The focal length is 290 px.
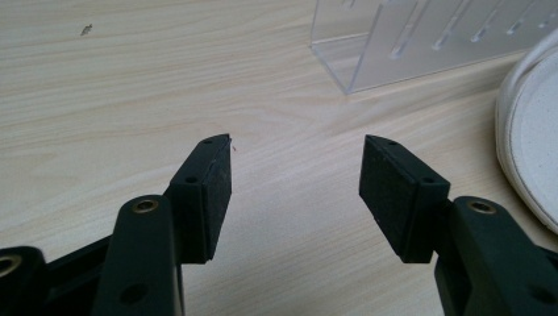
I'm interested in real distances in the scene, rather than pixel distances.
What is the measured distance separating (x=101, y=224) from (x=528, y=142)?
9.66 inches

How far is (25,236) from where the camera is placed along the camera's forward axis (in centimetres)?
13.7

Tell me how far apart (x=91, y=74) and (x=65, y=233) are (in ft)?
0.39

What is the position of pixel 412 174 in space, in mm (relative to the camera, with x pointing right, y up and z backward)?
(37, -5, -80)

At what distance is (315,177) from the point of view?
17.1cm

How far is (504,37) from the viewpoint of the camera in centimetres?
23.3

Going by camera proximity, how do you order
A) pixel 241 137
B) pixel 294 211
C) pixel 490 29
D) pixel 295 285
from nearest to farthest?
1. pixel 295 285
2. pixel 294 211
3. pixel 241 137
4. pixel 490 29

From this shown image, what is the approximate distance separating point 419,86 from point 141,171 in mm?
212

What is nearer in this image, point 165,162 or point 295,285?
point 295,285

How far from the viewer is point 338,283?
138 millimetres

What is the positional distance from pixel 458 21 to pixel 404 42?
4.2 cm

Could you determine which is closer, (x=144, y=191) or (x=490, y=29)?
(x=144, y=191)

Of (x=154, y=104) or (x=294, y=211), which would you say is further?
(x=154, y=104)

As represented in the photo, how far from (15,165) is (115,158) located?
0.170 feet

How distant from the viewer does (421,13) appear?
173 millimetres

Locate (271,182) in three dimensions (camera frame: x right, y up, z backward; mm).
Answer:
(-4, -14, -167)

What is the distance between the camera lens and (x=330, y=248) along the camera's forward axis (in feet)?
0.49

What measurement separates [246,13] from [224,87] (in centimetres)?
10.0

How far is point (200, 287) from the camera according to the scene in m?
0.13

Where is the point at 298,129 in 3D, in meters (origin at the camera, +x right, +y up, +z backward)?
(0.013, 0.019, -0.191)

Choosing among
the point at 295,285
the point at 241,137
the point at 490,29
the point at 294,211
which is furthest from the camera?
the point at 490,29

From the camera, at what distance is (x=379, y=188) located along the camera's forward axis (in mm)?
96

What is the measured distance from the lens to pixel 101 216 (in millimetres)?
146
